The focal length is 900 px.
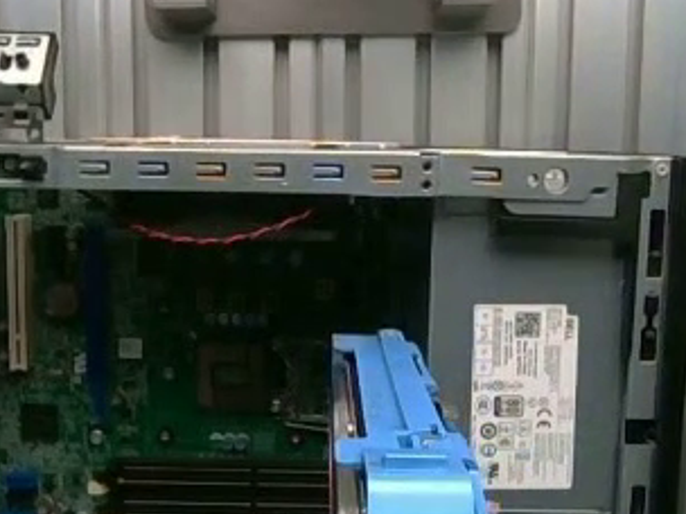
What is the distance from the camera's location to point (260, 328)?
0.499m

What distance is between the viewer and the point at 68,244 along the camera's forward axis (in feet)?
1.601

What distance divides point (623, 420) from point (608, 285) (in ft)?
0.181

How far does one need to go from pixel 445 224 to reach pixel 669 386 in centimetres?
10.9

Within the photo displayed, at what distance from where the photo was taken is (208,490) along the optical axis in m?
0.510

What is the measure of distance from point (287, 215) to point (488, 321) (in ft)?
0.298

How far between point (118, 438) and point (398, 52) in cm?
27.0

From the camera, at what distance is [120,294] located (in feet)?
1.631

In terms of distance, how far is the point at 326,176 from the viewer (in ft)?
1.104

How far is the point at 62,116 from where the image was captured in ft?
1.648

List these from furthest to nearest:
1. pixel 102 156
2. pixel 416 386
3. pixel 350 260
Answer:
pixel 350 260
pixel 102 156
pixel 416 386

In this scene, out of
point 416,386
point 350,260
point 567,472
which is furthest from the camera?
point 350,260

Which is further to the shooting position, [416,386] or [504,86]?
[504,86]

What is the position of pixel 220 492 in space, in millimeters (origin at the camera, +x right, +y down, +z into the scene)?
(-70, 135, 510)

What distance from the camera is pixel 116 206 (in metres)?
0.359

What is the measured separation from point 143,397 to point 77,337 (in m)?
0.050

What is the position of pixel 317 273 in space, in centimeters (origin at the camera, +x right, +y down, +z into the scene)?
(-1.4, 0.9, 49.3)

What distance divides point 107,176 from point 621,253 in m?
0.202

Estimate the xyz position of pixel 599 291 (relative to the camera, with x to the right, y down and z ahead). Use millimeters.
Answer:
(102, 14, 358)

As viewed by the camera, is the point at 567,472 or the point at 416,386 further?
the point at 567,472

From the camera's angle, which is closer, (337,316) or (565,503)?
(565,503)

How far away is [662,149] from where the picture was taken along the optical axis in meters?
0.508

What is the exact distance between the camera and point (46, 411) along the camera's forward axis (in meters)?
0.505
